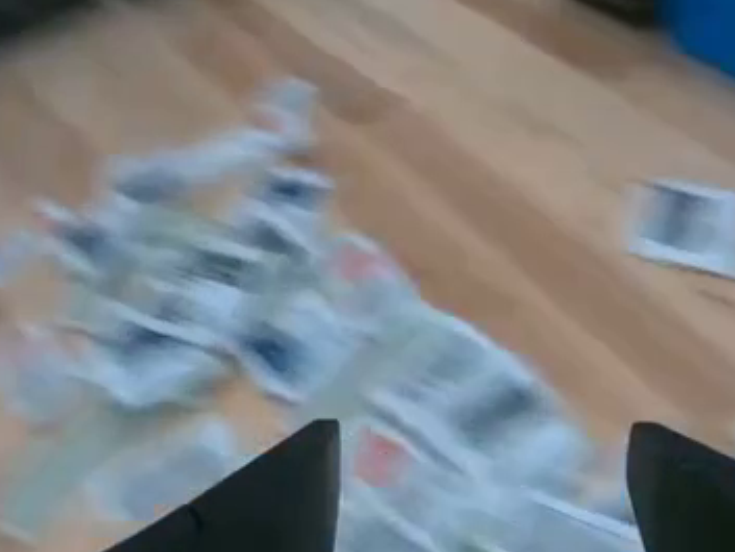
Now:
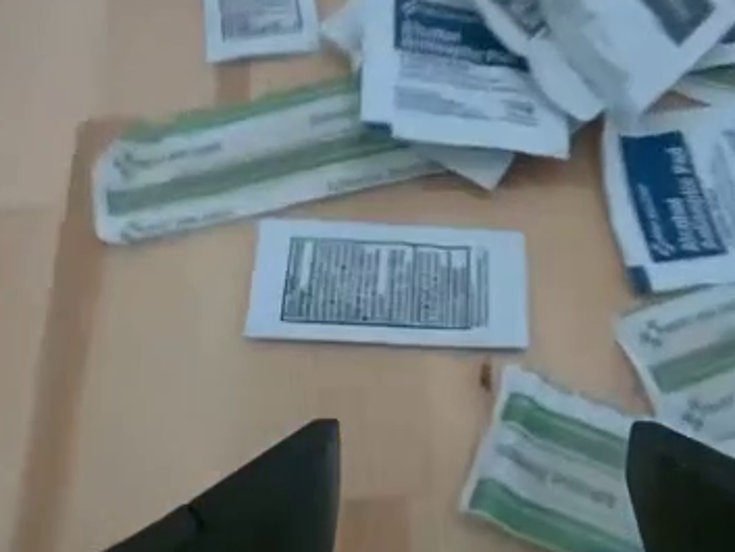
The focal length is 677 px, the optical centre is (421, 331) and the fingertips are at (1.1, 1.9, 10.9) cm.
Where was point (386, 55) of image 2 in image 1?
[115, 371]
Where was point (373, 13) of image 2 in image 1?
[98, 357]
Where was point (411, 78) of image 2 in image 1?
[133, 374]
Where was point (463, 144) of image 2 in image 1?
[171, 387]
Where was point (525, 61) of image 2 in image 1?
[181, 337]
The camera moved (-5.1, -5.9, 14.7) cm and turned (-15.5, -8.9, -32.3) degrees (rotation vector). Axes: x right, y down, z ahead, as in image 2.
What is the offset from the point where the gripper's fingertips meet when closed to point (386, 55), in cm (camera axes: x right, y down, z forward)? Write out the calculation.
In image 1: (115, 371)
Lens distortion: small
With the camera's turn undone = (115, 371) rotated by (15.5, 8.9, 32.3) degrees = (294, 55)
Parallax in x = 294 − 386 = -92 px
Pixels from centre = 294 − 421 = -127 px
Depth = (focal length × move right − pixels from centre × move ahead) ÷ parallax = (677 × (-5.1) − (-127) × 14.7) ÷ (-92) = (-3452.7 − (-1866.9)) ÷ (-92) = -1585.8 ÷ (-92) = 17.2 cm
Right of the camera = (x − centre x) × depth ÷ focal length = (386 − 421) × 17.2 ÷ 677 = -0.9 cm
Down from the camera = (y − centre y) × depth ÷ focal length = (55 − 331) × 17.2 ÷ 677 = -7.0 cm
From the fingertips = (right, down, depth) − fingertips = (-0.9, -7.0, 17.2) − (1.1, 1.9, 10.9) = (-2.0, -8.9, 6.3) cm
Would closing now pinch that exact spot? no
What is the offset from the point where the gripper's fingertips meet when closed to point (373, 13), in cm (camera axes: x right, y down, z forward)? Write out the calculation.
In image 1: (98, 357)
Lens distortion: small
With the camera's turn undone = (98, 357) rotated by (15.5, 8.9, 32.3) degrees = (286, 33)
Parallax in x = 286 − 373 = -87 px
Pixels from centre = 286 − 421 = -135 px
Depth = (focal length × move right − pixels from centre × move ahead) ÷ parallax = (677 × (-5.1) − (-135) × 14.7) ÷ (-87) = (-3452.7 − (-1984.5)) ÷ (-87) = -1468.2 ÷ (-87) = 16.9 cm
Right of the camera = (x − centre x) × depth ÷ focal length = (373 − 421) × 16.9 ÷ 677 = -1.2 cm
Down from the camera = (y − centre y) × depth ÷ focal length = (13 − 331) × 16.9 ÷ 677 = -7.9 cm
From the fingertips = (right, down, depth) − fingertips = (-1.2, -7.9, 16.9) − (1.1, 1.9, 10.9) = (-2.3, -9.8, 6.0) cm
Would closing now pinch that exact spot? no
